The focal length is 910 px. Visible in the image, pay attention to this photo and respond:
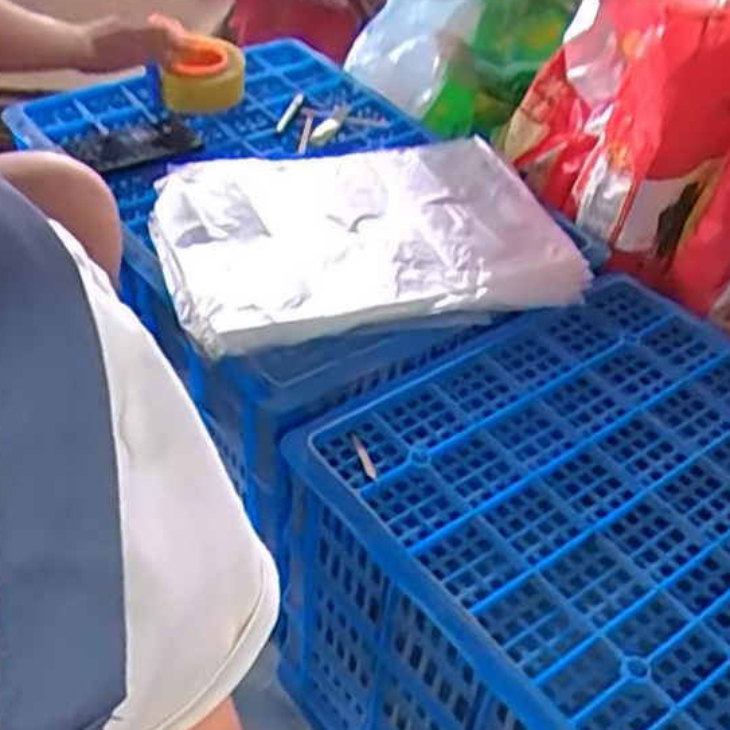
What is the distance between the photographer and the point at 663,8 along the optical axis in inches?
35.24

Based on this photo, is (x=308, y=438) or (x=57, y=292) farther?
(x=308, y=438)

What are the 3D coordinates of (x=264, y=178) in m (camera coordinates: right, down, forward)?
(-0.122, -0.226, 1.101)

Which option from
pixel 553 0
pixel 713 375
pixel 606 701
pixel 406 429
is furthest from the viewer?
pixel 553 0

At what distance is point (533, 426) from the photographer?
0.833 metres

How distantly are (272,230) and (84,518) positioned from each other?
0.826 meters

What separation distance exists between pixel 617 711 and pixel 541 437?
0.263 m

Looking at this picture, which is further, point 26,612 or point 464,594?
point 464,594

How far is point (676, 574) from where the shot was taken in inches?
28.27

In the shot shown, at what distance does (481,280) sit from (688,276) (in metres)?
0.259

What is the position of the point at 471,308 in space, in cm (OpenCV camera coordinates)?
(10.7, -5.7, 92.0)

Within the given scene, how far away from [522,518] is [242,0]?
194.1 cm

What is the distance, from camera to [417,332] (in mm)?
895

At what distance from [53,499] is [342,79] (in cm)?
127.9

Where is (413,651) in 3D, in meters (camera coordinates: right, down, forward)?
(0.040, 0.237, 0.752)

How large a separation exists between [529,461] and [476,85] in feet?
2.304

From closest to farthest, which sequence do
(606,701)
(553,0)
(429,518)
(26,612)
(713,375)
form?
(26,612), (606,701), (429,518), (713,375), (553,0)

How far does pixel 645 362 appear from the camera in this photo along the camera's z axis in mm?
904

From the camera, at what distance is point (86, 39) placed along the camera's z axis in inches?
43.68

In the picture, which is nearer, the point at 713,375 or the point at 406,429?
the point at 406,429

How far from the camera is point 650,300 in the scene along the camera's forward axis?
96.8 cm

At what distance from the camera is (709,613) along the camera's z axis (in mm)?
694

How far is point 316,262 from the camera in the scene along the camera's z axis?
970mm
